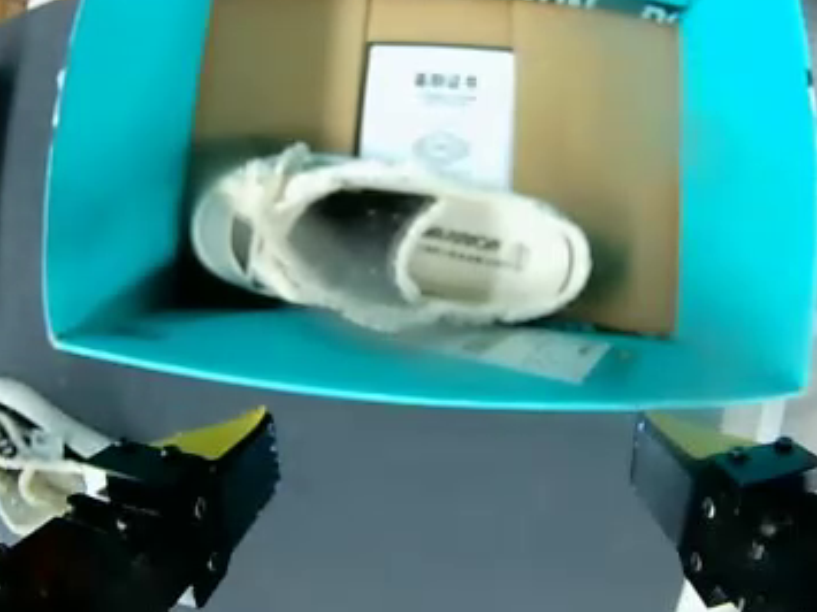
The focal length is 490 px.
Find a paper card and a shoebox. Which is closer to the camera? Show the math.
Paper card: at (438, 109), depth ≈ 34.5 cm
Shoebox: at (90, 51), depth ≈ 20.3 cm
Compare the depths: 20.3 < 34.5
Closer: shoebox
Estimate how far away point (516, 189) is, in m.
0.346
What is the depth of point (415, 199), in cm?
29.4
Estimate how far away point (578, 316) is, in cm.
34.6
